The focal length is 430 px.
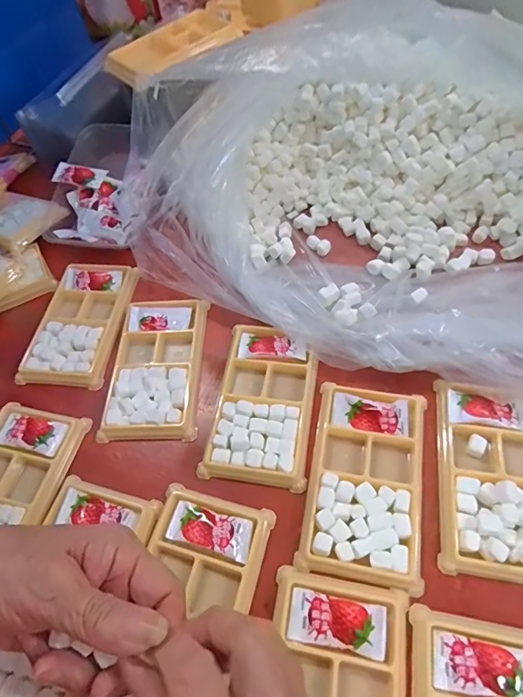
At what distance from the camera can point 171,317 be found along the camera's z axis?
1.314 ft

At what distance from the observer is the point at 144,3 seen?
711 millimetres

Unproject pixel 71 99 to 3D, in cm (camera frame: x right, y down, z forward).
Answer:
(-21.2, -27.7, 48.4)

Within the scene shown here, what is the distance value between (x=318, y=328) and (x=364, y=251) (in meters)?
0.123

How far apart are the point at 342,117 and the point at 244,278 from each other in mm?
198

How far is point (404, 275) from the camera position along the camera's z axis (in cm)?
38.8

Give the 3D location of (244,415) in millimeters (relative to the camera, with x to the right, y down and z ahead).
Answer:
(-13, 52, 338)

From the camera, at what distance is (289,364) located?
36.0 centimetres

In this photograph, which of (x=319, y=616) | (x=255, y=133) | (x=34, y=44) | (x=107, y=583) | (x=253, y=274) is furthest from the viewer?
(x=34, y=44)

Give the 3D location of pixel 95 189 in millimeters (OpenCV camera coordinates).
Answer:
(-180, -172, 471)

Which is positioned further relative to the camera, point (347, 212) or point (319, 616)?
point (347, 212)

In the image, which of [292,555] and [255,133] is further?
[255,133]

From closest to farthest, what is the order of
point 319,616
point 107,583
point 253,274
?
1. point 107,583
2. point 319,616
3. point 253,274

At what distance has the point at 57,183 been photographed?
479mm

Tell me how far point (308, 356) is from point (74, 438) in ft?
0.655

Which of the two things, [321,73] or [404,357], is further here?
[321,73]

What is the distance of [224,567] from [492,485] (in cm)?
18.6

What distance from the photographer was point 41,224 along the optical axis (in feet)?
1.546

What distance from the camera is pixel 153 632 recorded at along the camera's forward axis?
0.189 metres

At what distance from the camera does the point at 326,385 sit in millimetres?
350

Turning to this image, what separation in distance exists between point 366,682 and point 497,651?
0.076 meters

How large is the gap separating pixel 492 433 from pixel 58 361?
35.7 cm

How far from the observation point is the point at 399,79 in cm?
42.0
